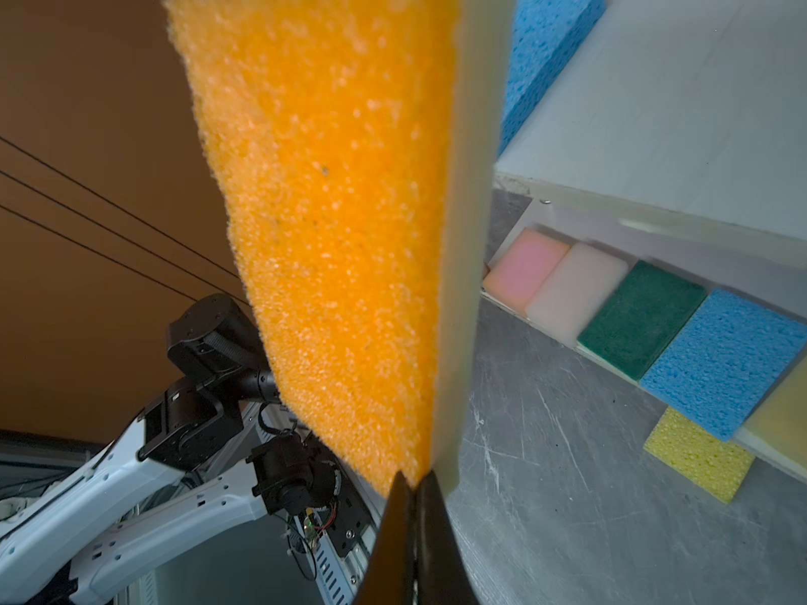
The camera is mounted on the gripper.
Prompt: how long is the top blue sponge located at (737, 343)
Answer in centimetres.
Response: 12.2 cm.

Prompt: What is the distance between the top blue sponge located at (737, 343) and the yellow sponge located at (714, 463), measured point to point? Answer in centimetres.
Response: 11.6 cm.

